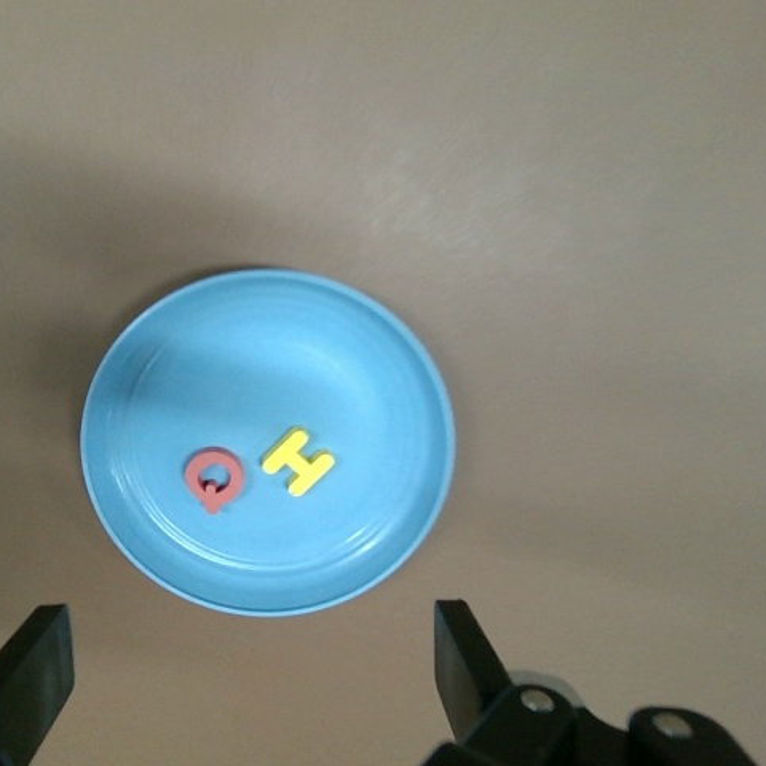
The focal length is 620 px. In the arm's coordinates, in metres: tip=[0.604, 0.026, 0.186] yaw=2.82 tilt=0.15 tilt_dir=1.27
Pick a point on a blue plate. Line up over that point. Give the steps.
Blue plate: pixel (272, 382)
Spot straight below the gripper: (271, 407)
Offset right in the picture ≈ 0.001 m
Offset up in the picture ≈ 0.014 m
Picture right, in the arm's axes = (cos(yaw), sin(yaw)) = (cos(2.82), sin(2.82)) = (-0.949, 0.316)
Picture up, in the arm's axes = (-sin(yaw), cos(yaw)) = (-0.316, -0.949)
Move = offset right · picture right + offset up · picture up = 0.001 · (-0.949, 0.316) + 0.014 · (-0.316, -0.949) = (-0.005, -0.013) m
Target = tip + move = (0.604, 0.026) + (-0.005, -0.013) = (0.599, 0.013) m
Distance to move = √((-0.005)² + (-0.013)²) = 0.014 m
Lined up before the move (within 0.02 m)? 0.014 < 0.02, so yes
